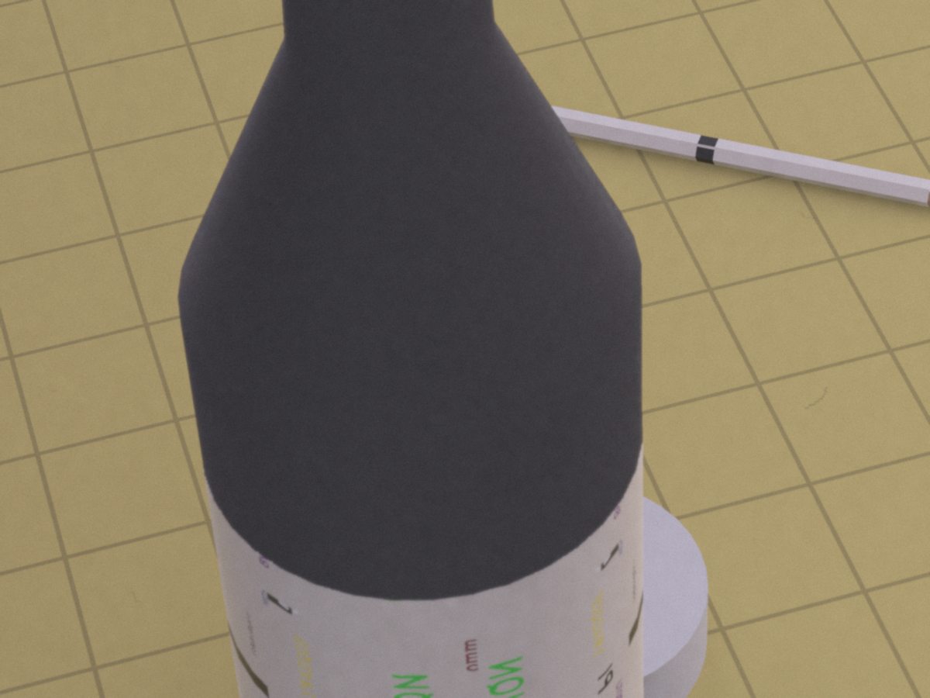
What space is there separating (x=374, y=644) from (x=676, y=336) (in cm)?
25.4

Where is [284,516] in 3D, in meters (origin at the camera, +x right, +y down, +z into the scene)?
(-0.029, 0.027, 0.481)

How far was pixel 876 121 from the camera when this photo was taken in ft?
2.58

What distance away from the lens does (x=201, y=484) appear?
708mm

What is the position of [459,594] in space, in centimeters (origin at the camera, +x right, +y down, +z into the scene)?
(-0.1, 4.0, 48.6)

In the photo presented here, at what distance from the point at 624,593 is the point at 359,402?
0.08 meters

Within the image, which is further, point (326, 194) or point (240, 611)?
point (240, 611)

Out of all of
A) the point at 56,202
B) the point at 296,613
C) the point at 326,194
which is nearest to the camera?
the point at 326,194

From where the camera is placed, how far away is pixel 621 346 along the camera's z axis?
0.47m

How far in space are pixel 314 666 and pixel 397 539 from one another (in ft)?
0.14

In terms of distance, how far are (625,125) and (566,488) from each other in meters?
0.31

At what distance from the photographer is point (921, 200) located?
0.76 m

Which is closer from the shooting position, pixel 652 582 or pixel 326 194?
pixel 326 194

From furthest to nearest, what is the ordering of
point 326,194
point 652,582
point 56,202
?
point 56,202 → point 652,582 → point 326,194

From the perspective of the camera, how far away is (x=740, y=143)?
0.77m

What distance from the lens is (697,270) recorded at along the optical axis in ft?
2.46

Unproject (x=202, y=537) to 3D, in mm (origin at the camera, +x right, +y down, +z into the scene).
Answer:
(-61, 44, 697)

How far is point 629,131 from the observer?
77.9 centimetres

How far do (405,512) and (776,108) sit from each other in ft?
1.14

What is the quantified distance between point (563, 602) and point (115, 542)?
0.22 m

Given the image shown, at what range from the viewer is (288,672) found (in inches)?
20.24

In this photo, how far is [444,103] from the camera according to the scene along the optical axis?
0.44 m
